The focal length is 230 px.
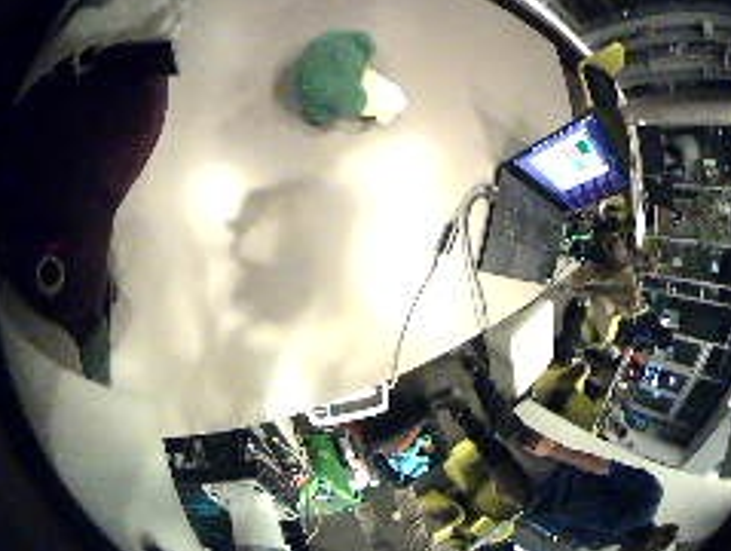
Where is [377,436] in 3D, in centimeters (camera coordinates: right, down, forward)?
(3.7, 92.7, 118.4)

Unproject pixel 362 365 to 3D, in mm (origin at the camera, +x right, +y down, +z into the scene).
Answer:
(-9, 166, 414)

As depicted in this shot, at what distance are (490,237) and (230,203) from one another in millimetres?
479

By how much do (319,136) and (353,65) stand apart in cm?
11.5

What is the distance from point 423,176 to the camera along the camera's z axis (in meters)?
0.371

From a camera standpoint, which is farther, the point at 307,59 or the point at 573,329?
the point at 573,329

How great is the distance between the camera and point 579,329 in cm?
169.5

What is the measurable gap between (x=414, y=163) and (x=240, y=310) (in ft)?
1.208

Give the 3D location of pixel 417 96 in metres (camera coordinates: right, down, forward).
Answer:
(0.084, -0.324, 0.331)

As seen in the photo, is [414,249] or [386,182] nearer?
[386,182]

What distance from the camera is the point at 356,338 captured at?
0.398 metres

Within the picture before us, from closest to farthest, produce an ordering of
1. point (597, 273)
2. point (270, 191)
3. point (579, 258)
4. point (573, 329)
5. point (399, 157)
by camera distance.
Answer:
1. point (270, 191)
2. point (399, 157)
3. point (579, 258)
4. point (597, 273)
5. point (573, 329)

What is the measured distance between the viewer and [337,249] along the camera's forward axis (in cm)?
35.4

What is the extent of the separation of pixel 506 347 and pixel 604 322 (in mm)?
2135

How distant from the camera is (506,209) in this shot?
1.419 feet

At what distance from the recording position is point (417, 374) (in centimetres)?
130.0

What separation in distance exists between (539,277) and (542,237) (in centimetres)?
11.6

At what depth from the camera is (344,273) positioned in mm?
366

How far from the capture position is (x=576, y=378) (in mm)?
1594

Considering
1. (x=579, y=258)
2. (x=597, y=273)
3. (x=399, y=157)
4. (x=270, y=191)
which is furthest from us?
(x=597, y=273)

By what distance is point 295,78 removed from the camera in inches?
8.79

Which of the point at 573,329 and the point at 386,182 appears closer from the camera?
the point at 386,182

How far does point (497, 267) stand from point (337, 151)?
0.407m
